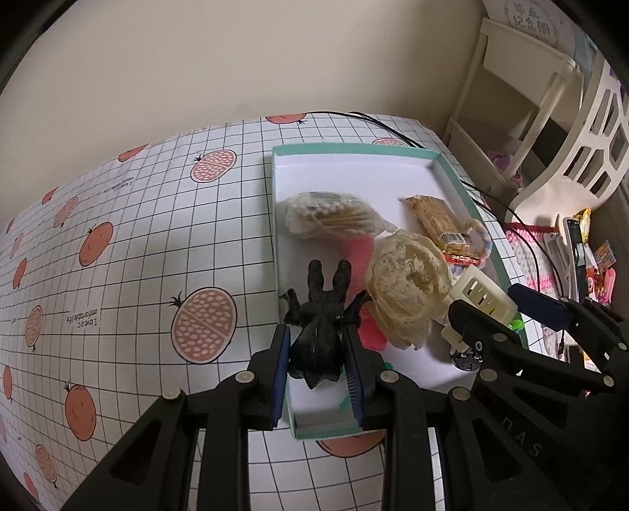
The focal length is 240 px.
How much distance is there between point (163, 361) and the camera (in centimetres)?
17.2

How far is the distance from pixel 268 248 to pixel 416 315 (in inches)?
5.70

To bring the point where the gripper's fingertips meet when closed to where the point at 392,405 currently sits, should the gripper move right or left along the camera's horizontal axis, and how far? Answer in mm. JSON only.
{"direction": "right", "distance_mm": 26}

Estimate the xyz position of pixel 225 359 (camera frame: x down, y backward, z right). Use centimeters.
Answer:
(7.3, -17.9, -7.2)

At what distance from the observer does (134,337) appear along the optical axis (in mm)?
178

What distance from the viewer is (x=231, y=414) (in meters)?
0.060

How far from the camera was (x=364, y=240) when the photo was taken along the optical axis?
0.208 meters

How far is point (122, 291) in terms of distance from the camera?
19.7cm

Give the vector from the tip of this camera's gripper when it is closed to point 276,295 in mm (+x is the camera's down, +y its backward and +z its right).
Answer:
(-14, -76, -31)

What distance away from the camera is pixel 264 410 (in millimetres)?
68

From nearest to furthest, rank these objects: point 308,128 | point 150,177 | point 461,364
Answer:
point 461,364 → point 150,177 → point 308,128

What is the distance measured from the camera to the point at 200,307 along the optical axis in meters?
0.197

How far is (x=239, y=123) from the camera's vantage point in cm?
33.0

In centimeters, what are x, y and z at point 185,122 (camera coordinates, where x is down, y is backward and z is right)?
(-27.9, -34.5, -24.1)

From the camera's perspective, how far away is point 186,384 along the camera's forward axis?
0.166 metres

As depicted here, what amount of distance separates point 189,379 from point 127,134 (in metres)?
0.470

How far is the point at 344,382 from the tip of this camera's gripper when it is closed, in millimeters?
72

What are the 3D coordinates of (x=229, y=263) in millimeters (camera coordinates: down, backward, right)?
(-7, -219, -79)

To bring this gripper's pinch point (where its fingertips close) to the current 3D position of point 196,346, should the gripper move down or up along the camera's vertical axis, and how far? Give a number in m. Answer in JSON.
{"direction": "down", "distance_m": 0.030}

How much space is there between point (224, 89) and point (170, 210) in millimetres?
252

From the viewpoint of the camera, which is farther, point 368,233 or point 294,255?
point 294,255

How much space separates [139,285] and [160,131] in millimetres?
337

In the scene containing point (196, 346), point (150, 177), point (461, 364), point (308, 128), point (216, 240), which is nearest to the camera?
point (461, 364)

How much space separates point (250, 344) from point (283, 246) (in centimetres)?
9.5

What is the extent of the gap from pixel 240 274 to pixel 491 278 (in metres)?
0.262

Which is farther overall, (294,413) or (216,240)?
(216,240)
